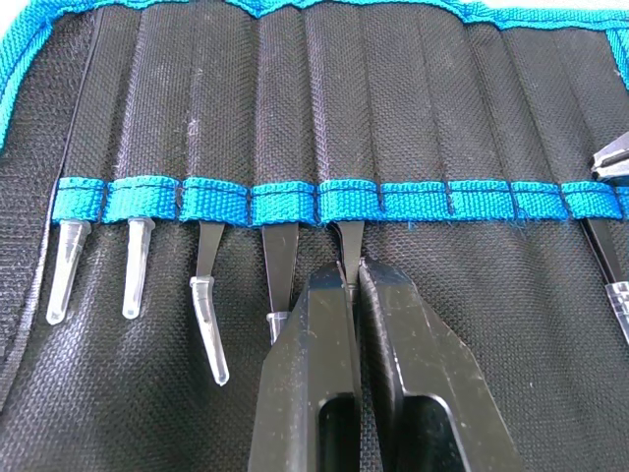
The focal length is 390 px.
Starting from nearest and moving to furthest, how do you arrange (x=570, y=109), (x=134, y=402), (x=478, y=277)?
(x=134, y=402)
(x=478, y=277)
(x=570, y=109)

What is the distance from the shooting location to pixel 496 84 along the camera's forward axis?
13.6 cm

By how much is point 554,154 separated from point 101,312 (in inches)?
5.43

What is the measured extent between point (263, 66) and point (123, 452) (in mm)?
111

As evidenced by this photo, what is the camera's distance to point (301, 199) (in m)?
0.105

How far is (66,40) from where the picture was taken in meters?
0.120

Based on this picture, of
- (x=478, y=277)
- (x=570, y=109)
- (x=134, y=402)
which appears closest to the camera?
(x=134, y=402)

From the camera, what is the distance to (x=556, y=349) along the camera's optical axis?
0.101 meters

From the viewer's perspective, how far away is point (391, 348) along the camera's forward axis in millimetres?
64

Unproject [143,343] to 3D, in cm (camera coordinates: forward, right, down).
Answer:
(8.6, -3.8, 2.4)

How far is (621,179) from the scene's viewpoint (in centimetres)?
11.4

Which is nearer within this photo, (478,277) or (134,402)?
(134,402)

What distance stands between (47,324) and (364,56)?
11.8 cm

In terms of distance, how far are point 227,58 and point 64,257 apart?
0.248 feet

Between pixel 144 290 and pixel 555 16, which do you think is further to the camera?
pixel 555 16

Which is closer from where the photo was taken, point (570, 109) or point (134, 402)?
point (134, 402)

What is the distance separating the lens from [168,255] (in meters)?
0.097

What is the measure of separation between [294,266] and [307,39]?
8.0 cm

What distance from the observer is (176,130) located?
0.357 ft

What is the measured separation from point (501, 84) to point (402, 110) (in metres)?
0.045

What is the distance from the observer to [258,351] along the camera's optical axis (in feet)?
0.299

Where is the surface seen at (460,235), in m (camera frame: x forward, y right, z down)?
(0.107, 0.040, 0.000)

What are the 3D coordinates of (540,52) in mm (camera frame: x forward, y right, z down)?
(143, 85, -69)
